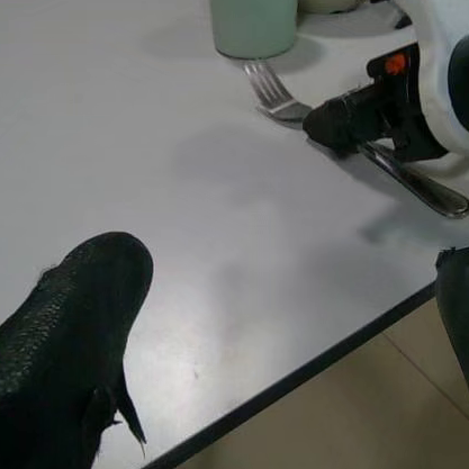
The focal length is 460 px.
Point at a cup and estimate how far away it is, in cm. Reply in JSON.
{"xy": [251, 0], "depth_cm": 35.5}
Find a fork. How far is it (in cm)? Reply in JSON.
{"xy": [278, 92], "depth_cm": 35.0}
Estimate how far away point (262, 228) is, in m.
0.261
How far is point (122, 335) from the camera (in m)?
0.085
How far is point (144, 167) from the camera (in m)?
0.302
